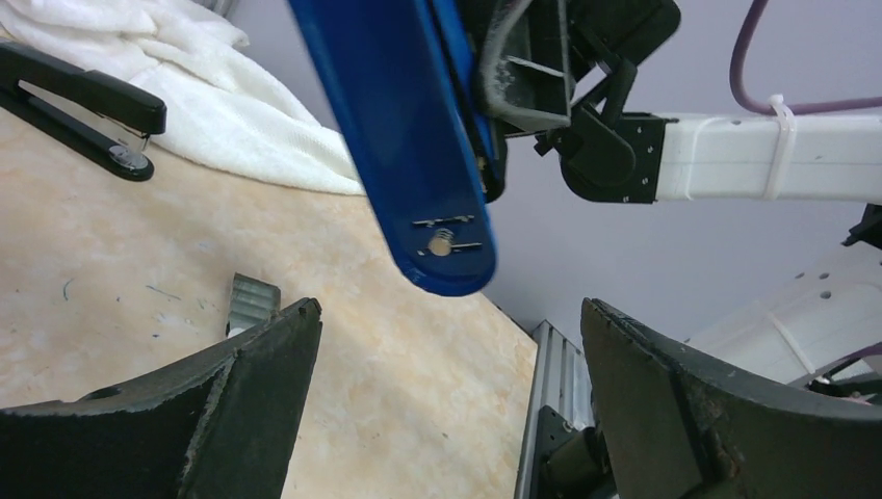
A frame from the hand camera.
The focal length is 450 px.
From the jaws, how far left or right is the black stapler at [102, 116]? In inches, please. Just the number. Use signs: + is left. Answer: +10.9
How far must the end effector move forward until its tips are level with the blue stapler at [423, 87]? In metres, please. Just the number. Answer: 0.033
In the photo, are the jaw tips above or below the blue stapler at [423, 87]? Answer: Below.
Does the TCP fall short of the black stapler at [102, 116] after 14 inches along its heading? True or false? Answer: False.
